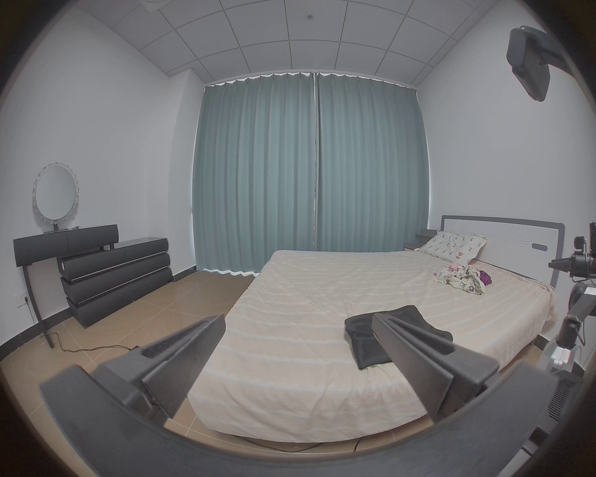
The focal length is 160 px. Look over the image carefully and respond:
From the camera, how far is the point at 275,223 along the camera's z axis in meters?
2.014

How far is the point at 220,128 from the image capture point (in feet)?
6.022

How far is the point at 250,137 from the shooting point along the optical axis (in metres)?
1.853

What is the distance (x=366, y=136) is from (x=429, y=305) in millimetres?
2071

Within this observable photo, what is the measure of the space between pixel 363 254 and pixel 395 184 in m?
1.131

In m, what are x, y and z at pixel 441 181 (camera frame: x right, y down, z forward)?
(1.855, -0.731, 1.566)

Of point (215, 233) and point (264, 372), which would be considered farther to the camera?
point (215, 233)

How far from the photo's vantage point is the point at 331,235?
1.997 m

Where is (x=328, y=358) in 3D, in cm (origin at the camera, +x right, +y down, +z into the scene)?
(8.1, 31.3, 35.9)

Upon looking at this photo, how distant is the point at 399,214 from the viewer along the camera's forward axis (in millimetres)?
1928

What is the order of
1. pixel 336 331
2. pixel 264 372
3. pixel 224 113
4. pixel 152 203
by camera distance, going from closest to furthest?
pixel 264 372 → pixel 336 331 → pixel 152 203 → pixel 224 113

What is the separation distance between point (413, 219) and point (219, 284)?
2.663 m

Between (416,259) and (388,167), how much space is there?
1.262m

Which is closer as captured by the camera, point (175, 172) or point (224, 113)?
point (175, 172)

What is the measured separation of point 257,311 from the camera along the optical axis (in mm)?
572

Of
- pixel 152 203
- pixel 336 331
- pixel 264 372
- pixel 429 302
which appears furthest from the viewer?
pixel 152 203

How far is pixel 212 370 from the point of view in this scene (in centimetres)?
29.1

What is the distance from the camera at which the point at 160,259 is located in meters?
1.479

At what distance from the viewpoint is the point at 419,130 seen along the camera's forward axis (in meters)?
1.716

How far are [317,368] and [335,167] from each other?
2006 millimetres

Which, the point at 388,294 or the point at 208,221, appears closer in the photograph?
the point at 388,294

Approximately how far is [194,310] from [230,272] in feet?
3.268

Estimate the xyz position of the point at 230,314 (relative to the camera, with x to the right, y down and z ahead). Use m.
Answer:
(-0.243, 0.275, 0.530)
